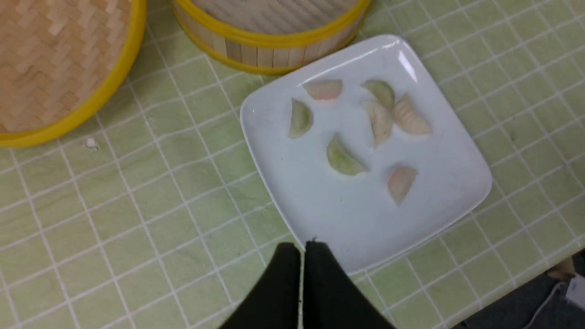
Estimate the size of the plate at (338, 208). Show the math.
Actual size ≈ 24.1 cm
Edge pixels: (312, 63), (415, 245)
Apparent size = √((415 - 312)² + (245 - 63)²) = 209 px
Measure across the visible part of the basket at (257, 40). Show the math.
Actual size ≈ 19.7 cm
Edge pixels: (189, 37), (353, 37)
Apparent size = 353 - 189 = 164 px
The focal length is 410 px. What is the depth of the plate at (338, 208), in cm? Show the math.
Depth = focal length · actual size / apparent size = 410 · 24.1 / 209 = 47.3 cm
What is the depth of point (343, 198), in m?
0.465
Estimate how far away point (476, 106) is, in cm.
51.8
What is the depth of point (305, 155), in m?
0.475
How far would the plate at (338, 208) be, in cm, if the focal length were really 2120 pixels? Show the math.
Depth = focal length · actual size / apparent size = 2120 · 24.1 / 209 = 244.5 cm
